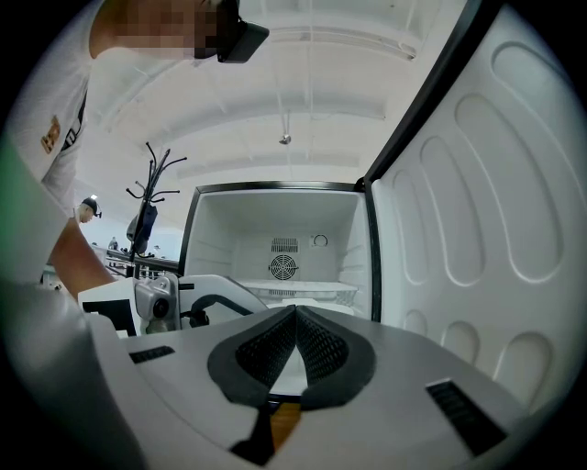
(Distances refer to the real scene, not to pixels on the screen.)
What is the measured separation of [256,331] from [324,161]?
3.777 metres

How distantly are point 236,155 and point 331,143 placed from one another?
2317 millimetres

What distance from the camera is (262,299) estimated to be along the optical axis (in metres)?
0.455

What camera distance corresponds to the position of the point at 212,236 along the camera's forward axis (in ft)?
1.155

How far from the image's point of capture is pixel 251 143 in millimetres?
2753

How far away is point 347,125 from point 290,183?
9.854 ft

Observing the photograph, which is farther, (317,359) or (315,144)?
(315,144)

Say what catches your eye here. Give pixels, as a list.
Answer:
- open door [476,229]
- wire shelf [307,288]
- coat stand [151,183]

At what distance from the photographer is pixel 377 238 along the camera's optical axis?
0.667ft

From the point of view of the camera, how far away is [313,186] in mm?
293

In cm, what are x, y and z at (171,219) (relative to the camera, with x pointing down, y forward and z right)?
(-58.2, 411.3, -454.9)

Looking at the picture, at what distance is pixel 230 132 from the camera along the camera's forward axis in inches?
95.19

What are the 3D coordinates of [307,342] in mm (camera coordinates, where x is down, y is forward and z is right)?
(77, 85, 9)

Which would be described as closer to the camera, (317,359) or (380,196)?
(317,359)

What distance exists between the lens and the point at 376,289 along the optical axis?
0.197m

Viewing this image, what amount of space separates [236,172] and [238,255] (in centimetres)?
393.5

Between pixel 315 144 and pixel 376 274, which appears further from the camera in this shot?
pixel 315 144

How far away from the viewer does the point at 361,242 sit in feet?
0.906
